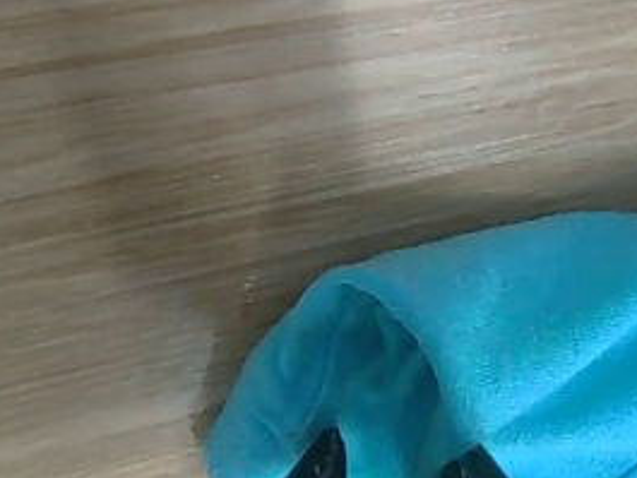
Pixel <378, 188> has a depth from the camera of 14 cm.
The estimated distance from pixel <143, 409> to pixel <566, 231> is 7 cm.
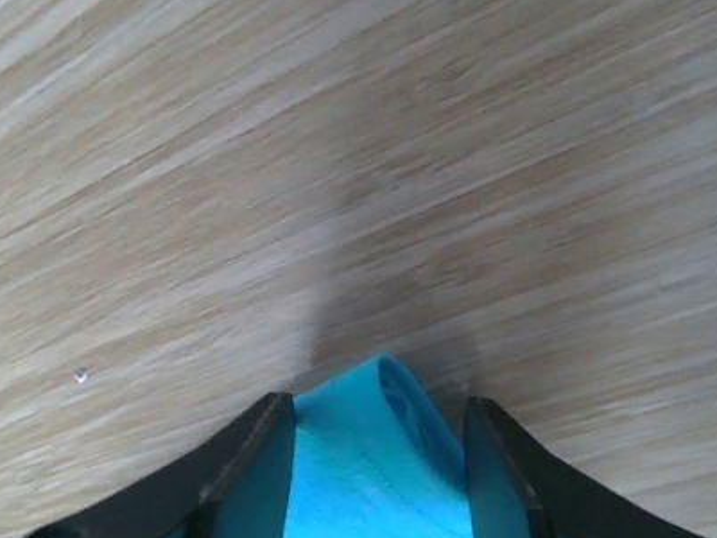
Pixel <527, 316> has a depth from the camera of 14 cm.
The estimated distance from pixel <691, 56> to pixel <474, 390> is 8 cm.
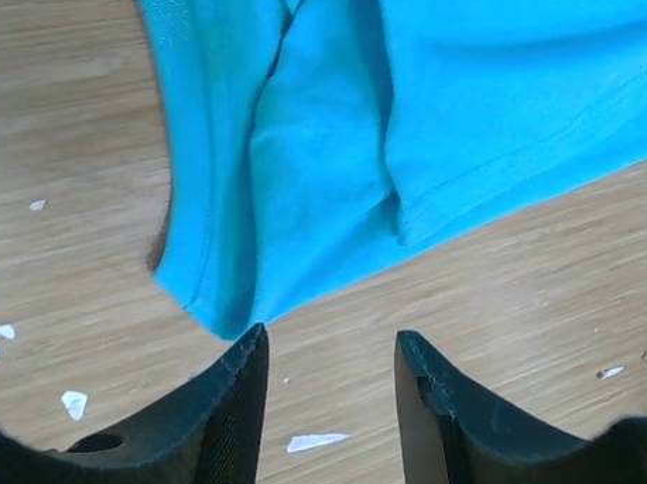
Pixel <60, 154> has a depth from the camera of 18 cm.
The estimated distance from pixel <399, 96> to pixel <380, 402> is 17 cm.
